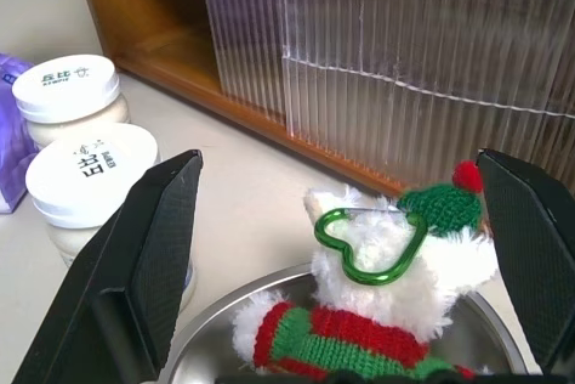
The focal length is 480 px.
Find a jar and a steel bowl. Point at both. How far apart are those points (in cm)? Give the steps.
Jar: at (69, 94), depth ≈ 24.3 cm
Steel bowl: at (477, 343), depth ≈ 18.7 cm
Offset across the image ≈ 21.5 cm
Depth offset = 24.3 - 18.7 = 5.6 cm
Total distance = √(offset across the image² + depth offset²) = √(21.5² + 5.6²) = 22.2 cm
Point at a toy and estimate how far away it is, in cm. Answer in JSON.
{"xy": [393, 267], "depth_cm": 14.9}
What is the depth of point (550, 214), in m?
0.078
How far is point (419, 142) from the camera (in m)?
0.256
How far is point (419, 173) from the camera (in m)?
0.264
